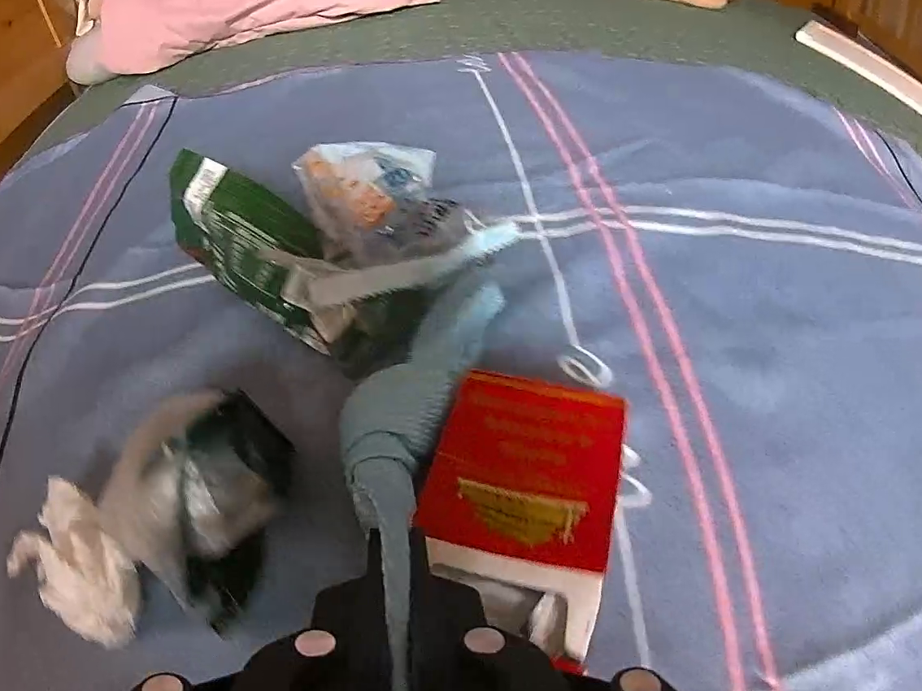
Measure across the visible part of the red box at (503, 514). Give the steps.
Actual span ≈ 5.3 cm
Opposite edges: (419, 497), (612, 536)
Span in the image = √((612 − 419)² + (536 − 497)²) = 197 px
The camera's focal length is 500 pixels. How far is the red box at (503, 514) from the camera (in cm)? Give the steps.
Distance from the camera = focal length × actual span ÷ span in the image = 500 × 5.3 ÷ 197 = 13.5 cm
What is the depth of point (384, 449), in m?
0.139
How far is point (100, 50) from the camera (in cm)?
49.3
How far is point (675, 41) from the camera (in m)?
0.395
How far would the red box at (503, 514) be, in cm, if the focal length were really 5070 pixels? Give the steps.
Distance from the camera = focal length × actual span ÷ span in the image = 5070 × 5.3 ÷ 197 = 136.4 cm
